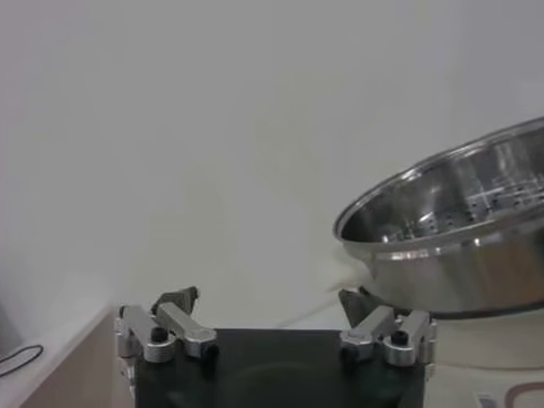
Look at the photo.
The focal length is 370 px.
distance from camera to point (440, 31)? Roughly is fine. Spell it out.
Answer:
Sixty-five centimetres
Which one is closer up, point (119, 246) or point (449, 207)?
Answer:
Point (449, 207)
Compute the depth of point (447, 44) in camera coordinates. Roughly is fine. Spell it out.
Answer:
Sixty-five centimetres
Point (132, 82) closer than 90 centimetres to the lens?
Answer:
Yes
